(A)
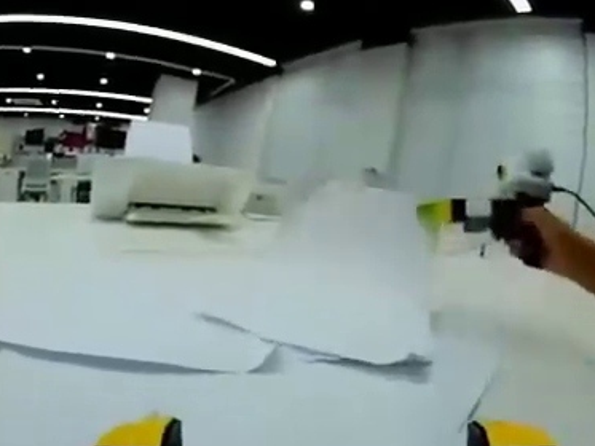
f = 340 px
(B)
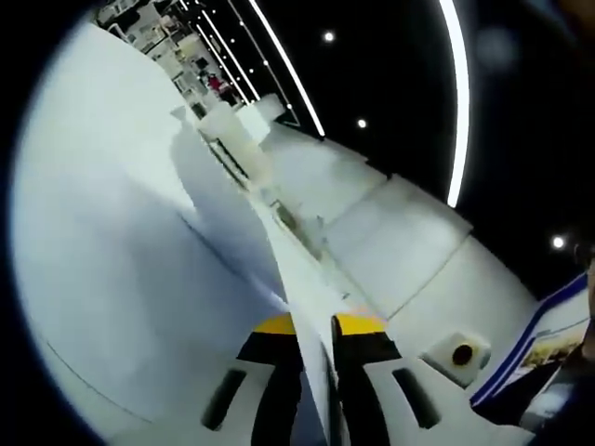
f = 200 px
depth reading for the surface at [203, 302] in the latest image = 12.1 cm
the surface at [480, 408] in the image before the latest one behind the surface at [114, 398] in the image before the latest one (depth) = 4.1 cm
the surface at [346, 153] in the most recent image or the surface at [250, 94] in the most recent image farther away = the surface at [250, 94] in the most recent image
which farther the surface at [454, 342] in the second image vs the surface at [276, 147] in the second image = the surface at [276, 147] in the second image
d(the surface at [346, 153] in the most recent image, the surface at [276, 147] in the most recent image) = 227.3 cm
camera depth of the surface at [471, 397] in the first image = 20.5 cm
